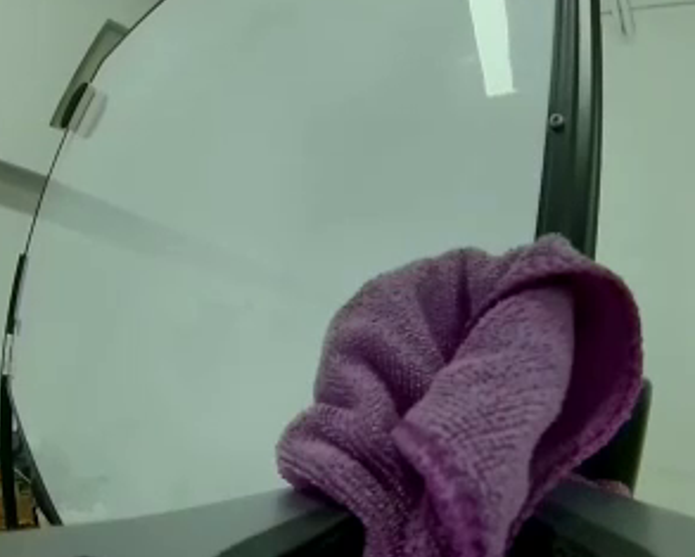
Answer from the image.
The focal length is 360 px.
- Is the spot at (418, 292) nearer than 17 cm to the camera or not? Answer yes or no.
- Yes.
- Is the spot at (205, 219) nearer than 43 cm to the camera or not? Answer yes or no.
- Yes.
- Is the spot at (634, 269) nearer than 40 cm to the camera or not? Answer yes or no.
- No.
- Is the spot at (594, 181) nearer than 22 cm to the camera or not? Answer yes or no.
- Yes.
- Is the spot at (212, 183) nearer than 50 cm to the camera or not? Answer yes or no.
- Yes.
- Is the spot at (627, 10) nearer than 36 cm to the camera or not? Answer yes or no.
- No.
